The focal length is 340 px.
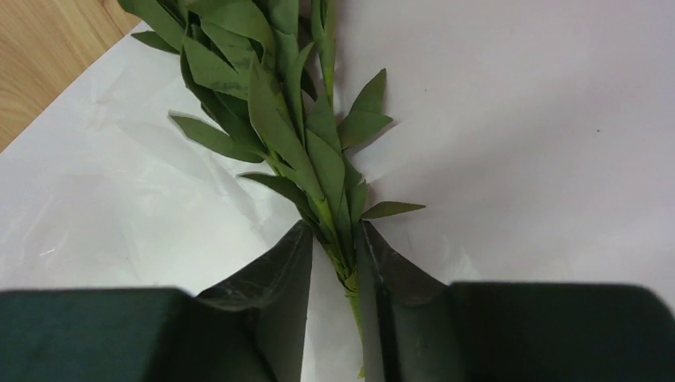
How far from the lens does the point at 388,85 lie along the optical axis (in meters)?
0.14

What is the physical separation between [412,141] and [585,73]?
0.07 metres

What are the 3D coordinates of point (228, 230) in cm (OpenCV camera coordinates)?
(-4.8, 1.9, 15.5)

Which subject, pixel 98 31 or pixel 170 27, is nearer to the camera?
pixel 170 27

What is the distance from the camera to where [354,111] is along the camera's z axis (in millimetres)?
143

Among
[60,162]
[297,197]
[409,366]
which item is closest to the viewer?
[409,366]

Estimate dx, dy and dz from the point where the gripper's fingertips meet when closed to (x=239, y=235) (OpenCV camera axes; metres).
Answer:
(-0.037, 0.003, 0.005)

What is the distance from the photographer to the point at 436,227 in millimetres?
148

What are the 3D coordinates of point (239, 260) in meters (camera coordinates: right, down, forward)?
(-0.043, 0.033, 0.156)

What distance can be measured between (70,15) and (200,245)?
12.0 cm

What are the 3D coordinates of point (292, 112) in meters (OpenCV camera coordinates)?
(-0.016, -0.029, 0.130)

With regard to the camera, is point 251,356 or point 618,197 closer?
point 251,356

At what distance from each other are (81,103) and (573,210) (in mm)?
223

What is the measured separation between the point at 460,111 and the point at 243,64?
0.09m

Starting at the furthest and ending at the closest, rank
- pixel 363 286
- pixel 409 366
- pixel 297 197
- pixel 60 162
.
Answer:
pixel 60 162 → pixel 297 197 → pixel 363 286 → pixel 409 366

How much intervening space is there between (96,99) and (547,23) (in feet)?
0.65

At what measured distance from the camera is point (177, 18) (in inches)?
5.20

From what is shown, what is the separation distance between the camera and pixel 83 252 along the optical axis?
0.16m

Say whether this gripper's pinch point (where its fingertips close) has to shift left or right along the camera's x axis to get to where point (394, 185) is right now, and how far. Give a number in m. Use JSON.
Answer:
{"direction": "right", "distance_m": 0.032}

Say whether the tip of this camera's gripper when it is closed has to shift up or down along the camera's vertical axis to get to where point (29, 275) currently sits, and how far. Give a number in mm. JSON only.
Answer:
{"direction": "down", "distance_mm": 25}

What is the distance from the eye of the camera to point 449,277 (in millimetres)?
150

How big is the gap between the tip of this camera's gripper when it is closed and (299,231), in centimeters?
2.1

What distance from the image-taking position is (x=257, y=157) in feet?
0.47

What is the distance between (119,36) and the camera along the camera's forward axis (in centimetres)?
15.2

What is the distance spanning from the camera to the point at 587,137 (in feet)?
0.46

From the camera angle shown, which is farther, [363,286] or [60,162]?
[60,162]
